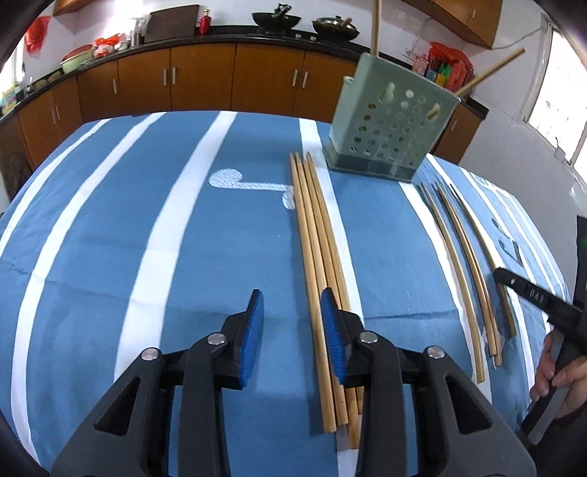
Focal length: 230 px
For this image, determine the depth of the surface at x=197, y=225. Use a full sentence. The surface at x=197, y=225 is at a depth of 0.171 meters.
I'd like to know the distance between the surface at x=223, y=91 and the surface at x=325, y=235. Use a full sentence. distance from the surface at x=223, y=91 to the surface at x=325, y=235 is roughly 1.302 meters
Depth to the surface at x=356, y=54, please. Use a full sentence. The range from the camera to the surface at x=356, y=54 is 0.952 meters.
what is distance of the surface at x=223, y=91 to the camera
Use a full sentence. The surface at x=223, y=91 lies at roughly 1.074 meters from the camera.
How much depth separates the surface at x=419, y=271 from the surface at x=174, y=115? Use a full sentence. Along the optical axis, the surface at x=174, y=115 is offset behind the surface at x=419, y=271 by 0.116 meters.
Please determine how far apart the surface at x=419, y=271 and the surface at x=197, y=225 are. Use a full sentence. The distance from the surface at x=419, y=271 to the surface at x=197, y=225 is 0.197 meters.
